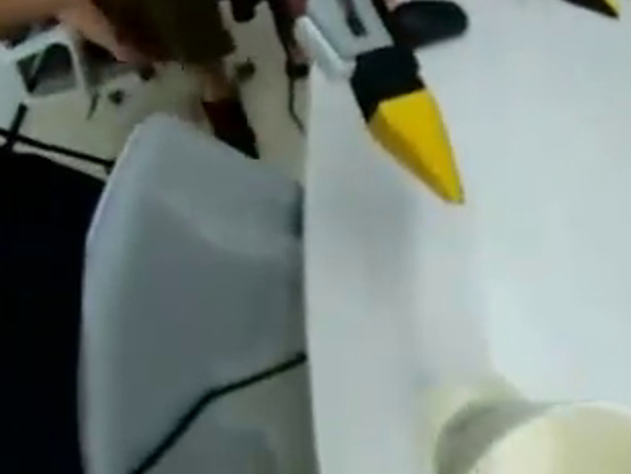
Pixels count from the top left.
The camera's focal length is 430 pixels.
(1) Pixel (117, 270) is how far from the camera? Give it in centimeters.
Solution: 26.3 centimeters
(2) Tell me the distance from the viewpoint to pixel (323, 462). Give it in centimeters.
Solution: 32.2 centimeters
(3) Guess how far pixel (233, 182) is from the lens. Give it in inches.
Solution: 13.7 inches
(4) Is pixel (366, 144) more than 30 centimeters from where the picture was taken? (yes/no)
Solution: yes
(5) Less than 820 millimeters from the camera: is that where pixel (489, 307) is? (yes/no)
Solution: yes
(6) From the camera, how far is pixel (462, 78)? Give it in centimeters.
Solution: 41.3 centimeters
